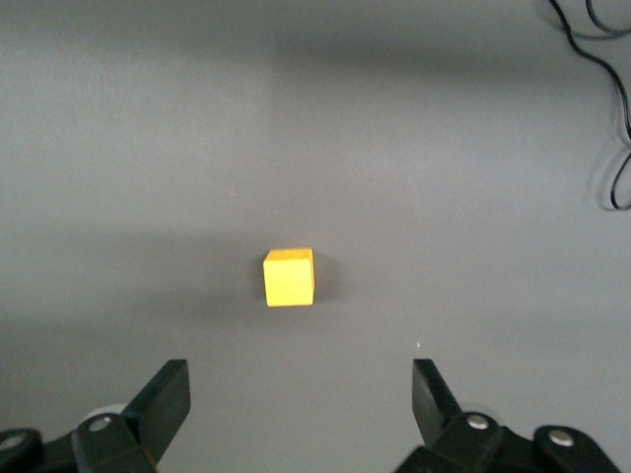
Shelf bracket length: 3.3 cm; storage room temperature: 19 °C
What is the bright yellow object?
A small cube-shaped block

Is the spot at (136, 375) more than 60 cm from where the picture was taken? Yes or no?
no

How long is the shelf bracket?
3.3 cm

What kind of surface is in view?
A plain grey surface

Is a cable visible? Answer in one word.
Yes

